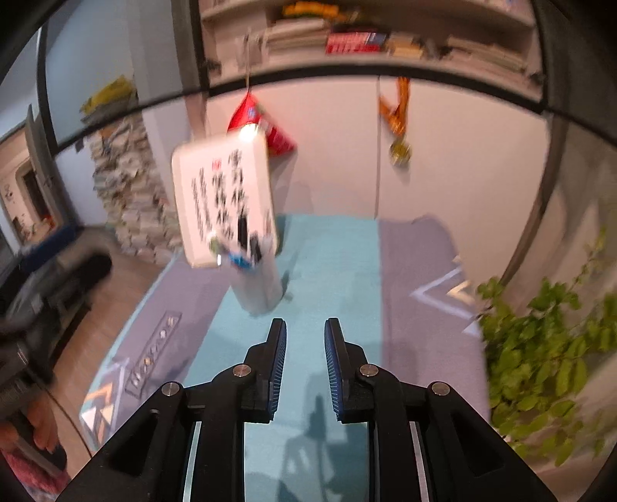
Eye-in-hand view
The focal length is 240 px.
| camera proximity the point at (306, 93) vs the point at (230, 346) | the point at (230, 346) |
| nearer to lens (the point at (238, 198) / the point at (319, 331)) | the point at (319, 331) |
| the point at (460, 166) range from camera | 51.1 centimeters |
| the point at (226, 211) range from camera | 40.8 centimeters |
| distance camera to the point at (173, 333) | 32.7 centimeters |
